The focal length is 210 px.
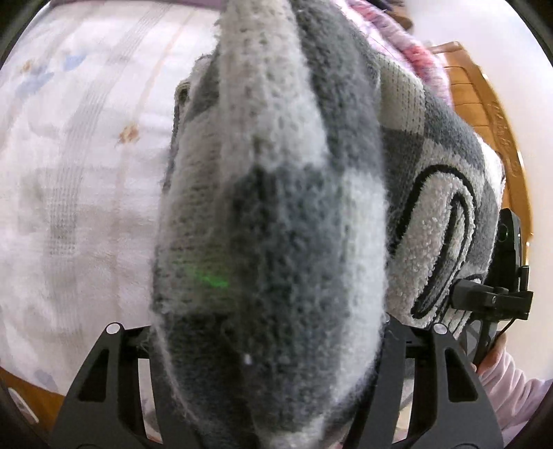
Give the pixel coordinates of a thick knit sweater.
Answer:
[277, 173]

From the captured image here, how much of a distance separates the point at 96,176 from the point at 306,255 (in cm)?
29.9

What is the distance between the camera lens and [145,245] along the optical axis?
0.227 metres

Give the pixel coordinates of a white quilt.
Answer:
[69, 155]

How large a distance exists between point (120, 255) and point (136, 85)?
0.268 metres

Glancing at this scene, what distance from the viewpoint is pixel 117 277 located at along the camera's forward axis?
8.08 inches

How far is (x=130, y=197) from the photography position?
226mm

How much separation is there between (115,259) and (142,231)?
53 mm

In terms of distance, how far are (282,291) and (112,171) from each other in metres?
0.289

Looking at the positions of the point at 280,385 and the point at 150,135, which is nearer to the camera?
the point at 280,385

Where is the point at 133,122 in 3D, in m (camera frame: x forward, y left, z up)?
(0.235, 0.206, 0.146)

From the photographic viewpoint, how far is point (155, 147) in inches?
9.72

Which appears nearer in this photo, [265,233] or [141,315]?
[265,233]

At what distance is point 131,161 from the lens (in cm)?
23.0

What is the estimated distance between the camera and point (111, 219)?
21.1 cm

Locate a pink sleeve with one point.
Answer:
(512, 380)

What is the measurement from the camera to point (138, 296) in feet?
0.701

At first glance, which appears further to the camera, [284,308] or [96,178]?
[96,178]

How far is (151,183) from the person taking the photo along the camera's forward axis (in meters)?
0.241

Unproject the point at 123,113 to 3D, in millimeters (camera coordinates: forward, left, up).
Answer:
(228, 227, 164)
